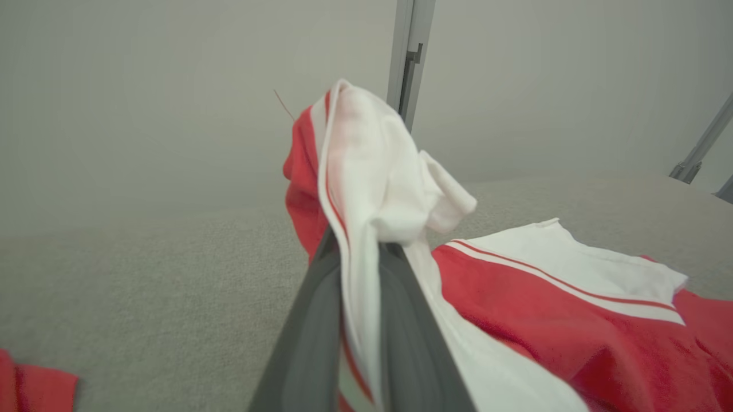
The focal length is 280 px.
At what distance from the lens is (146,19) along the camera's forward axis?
0.389 meters

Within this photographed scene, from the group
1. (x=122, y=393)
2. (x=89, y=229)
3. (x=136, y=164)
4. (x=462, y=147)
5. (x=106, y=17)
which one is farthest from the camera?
(x=462, y=147)

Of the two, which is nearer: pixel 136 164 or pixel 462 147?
pixel 136 164

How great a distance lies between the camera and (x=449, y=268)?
0.788 feet

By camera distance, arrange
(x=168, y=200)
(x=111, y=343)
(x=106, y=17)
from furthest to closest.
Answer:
(x=168, y=200), (x=106, y=17), (x=111, y=343)

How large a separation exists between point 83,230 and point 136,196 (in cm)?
29.8

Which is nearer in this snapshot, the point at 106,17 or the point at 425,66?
the point at 106,17

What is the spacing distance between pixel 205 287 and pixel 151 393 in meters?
0.075

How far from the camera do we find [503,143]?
2.257 ft

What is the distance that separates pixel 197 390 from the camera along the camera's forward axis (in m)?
0.153

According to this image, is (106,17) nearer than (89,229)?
No

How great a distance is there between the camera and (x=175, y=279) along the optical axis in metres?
0.220

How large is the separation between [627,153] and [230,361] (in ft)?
3.665

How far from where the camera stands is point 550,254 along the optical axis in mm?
264

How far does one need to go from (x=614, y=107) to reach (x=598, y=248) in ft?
2.187

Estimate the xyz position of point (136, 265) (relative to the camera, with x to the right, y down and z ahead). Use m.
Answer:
(-0.195, 0.057, 0.232)

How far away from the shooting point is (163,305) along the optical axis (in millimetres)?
198

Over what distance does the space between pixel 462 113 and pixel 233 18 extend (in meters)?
0.463

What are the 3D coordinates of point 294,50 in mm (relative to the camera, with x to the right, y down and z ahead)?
(-121, -248, 462)

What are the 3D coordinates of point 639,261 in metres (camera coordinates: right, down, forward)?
(0.260, 0.060, 0.259)

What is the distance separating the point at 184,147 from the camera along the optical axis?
503 millimetres

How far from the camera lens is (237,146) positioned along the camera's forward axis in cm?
52.7

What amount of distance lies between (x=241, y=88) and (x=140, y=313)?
0.394 m
